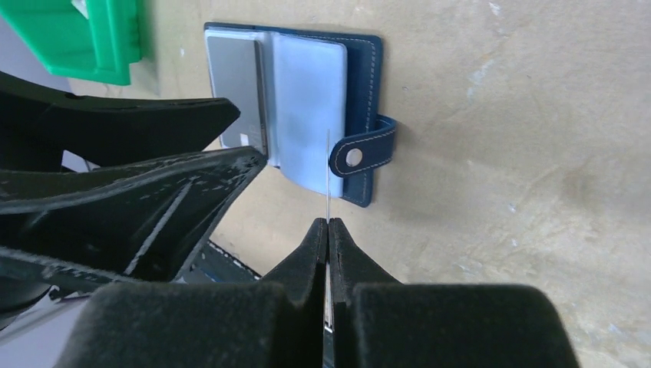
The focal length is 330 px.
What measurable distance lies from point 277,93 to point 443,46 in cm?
10.9

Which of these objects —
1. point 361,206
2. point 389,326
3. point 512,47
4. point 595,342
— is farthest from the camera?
point 361,206

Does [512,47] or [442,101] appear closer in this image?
[512,47]

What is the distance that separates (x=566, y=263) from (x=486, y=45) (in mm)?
106

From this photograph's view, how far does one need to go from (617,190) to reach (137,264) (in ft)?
0.672

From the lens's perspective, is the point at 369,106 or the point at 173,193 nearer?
the point at 173,193

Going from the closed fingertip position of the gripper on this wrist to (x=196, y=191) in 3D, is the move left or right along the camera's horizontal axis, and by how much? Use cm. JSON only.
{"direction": "left", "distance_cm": 6.0}

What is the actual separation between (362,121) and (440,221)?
0.072 m

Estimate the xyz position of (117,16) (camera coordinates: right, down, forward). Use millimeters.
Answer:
(-188, -152, 289)

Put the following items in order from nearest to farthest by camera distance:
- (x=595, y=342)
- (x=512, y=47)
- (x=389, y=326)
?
(x=389, y=326)
(x=512, y=47)
(x=595, y=342)

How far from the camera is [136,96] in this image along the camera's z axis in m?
0.399

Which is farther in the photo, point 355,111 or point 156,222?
point 355,111

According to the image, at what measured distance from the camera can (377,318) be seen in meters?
0.032

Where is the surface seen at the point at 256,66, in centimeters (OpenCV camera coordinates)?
(-5.0, -8.3, 22.2)

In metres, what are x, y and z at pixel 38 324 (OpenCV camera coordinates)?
(-0.701, 0.322, 0.786)

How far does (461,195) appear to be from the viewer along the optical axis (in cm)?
17.6

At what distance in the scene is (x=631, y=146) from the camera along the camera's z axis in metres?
0.123

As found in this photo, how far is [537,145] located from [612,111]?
0.028 meters

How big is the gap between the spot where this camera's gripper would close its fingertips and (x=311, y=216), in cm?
11.9

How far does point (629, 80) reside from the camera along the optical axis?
11.7 cm

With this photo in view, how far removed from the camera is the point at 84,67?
32.1 centimetres

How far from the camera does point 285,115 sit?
220 mm

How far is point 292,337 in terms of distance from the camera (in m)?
0.048

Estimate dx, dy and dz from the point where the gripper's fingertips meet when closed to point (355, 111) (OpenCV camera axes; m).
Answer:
(0.015, -0.059, 0.039)

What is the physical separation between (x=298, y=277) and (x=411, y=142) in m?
0.123

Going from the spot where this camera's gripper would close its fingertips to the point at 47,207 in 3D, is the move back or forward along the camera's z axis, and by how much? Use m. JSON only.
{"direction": "back", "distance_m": 0.036}

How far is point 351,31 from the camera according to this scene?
0.591ft
